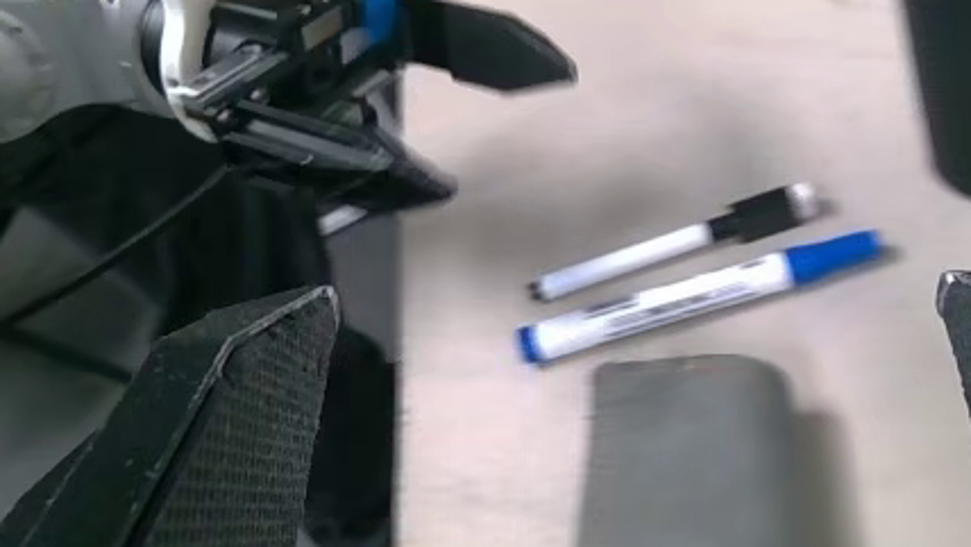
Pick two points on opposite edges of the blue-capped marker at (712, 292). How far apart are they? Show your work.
Actual size ≈ 12.6 cm
Endpoints: (520, 349), (878, 243)
Size in pixels = √((878 − 520)² + (349 − 243)²) = 373 px
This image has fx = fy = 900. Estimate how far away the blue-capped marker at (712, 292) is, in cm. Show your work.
Distance = focal length × actual size ÷ size in pixels = 900 × 12.6 ÷ 373 = 30.4 cm
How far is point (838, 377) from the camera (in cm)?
26.8
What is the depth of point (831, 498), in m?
0.241
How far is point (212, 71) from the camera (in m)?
0.280
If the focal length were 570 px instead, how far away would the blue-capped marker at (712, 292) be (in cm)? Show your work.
Distance = focal length × actual size ÷ size in pixels = 570 × 12.6 ÷ 373 = 19.3 cm
